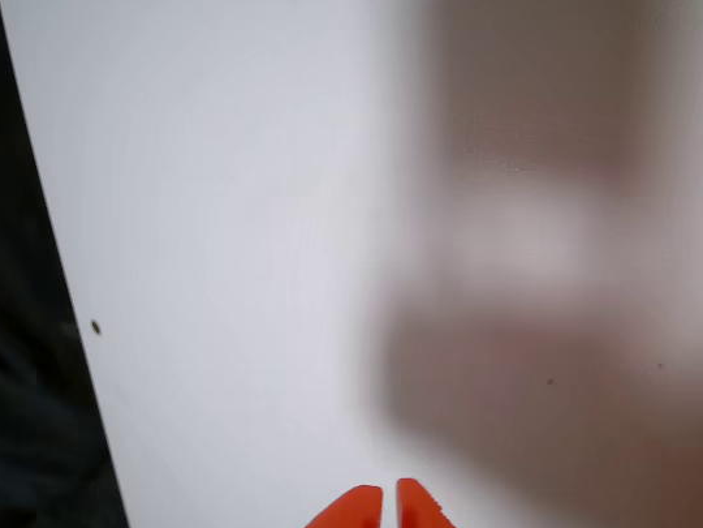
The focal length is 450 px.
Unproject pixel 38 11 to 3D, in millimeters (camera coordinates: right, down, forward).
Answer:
(-118, -95, 173)

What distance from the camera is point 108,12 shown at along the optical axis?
0.503 feet

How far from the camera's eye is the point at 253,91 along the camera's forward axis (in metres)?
0.133

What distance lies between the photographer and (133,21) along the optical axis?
0.149m

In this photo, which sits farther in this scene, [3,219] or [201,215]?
[3,219]

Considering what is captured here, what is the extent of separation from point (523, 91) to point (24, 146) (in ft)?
1.053

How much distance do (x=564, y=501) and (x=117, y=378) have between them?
22.3 cm

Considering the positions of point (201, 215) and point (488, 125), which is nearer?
point (488, 125)

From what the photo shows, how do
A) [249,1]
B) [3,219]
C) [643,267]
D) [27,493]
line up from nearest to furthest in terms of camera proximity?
[643,267] < [249,1] < [3,219] < [27,493]

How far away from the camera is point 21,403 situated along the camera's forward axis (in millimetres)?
394

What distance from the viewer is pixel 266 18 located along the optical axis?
0.400 ft

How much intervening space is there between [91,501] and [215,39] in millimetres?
594

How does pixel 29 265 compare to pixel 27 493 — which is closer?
pixel 29 265

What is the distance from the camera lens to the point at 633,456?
0.106m

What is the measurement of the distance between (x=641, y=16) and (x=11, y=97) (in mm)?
330

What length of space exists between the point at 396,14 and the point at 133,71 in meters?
0.100

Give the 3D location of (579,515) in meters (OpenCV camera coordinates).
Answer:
(0.061, 0.067, 0.119)

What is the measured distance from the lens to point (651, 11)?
7.8 centimetres

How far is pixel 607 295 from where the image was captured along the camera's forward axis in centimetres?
9.8

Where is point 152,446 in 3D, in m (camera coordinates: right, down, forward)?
(-0.109, 0.100, 0.253)

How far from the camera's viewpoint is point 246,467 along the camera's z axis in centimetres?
20.6

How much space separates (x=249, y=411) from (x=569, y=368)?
5.14 inches

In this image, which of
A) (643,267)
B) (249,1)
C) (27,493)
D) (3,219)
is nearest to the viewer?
(643,267)
